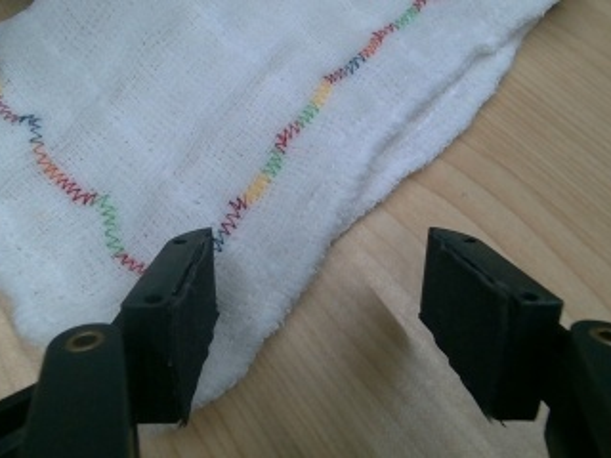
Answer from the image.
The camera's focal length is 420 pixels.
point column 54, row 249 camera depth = 9 cm.
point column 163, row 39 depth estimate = 13 cm.
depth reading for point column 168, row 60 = 13 cm.
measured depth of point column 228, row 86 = 13 cm.
